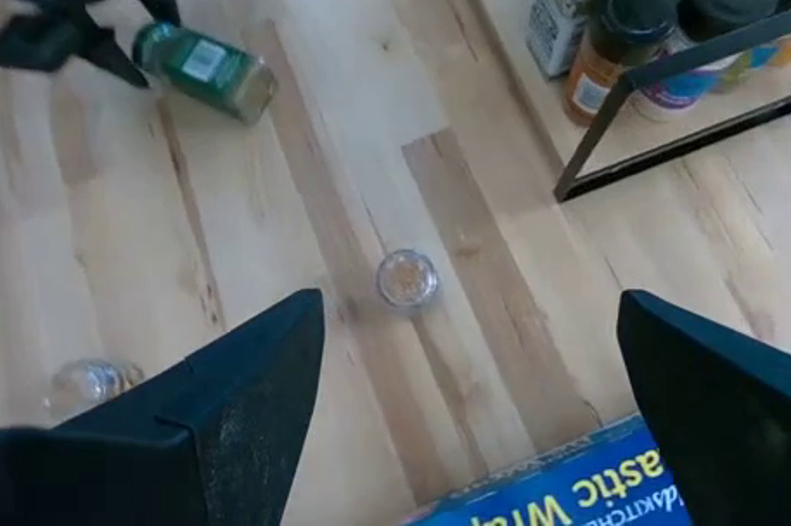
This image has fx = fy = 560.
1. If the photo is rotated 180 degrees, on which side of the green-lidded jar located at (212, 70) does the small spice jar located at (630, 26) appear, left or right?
left
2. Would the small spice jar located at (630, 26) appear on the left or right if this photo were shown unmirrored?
right
